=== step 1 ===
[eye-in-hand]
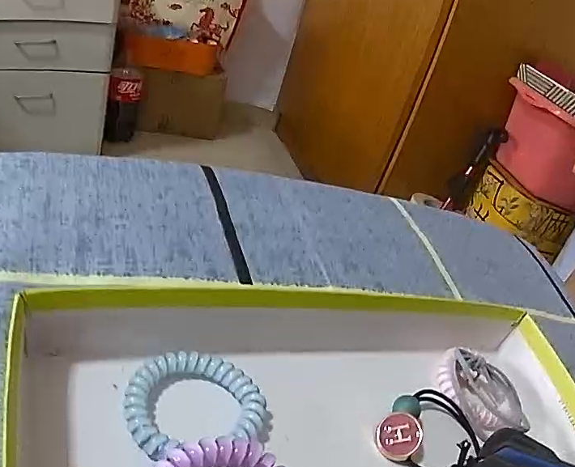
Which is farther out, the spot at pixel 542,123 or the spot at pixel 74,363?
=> spot at pixel 542,123
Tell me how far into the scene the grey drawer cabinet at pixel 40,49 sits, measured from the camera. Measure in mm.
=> 1061
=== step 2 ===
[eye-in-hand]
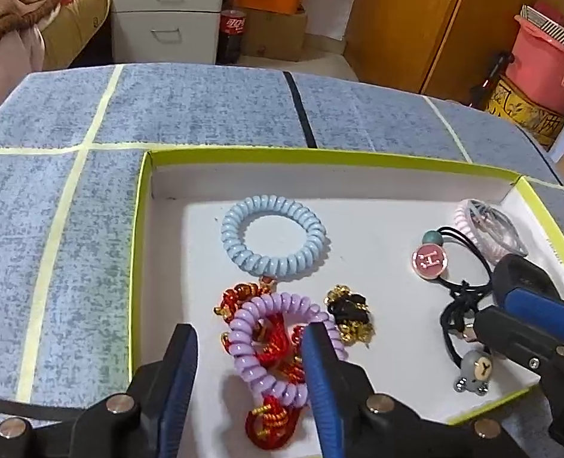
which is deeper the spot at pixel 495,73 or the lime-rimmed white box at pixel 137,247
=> spot at pixel 495,73
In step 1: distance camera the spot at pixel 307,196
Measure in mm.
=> 352
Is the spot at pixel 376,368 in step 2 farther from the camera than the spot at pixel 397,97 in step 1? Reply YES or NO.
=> NO
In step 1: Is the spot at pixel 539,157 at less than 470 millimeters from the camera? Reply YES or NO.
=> NO
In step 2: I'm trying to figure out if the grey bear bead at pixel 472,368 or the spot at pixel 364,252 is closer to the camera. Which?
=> grey bear bead at pixel 472,368
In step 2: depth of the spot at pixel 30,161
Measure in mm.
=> 198
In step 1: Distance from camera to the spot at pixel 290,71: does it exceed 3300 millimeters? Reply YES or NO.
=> NO
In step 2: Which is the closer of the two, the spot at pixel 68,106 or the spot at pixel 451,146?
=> spot at pixel 68,106
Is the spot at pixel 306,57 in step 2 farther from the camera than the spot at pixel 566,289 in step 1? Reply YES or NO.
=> YES
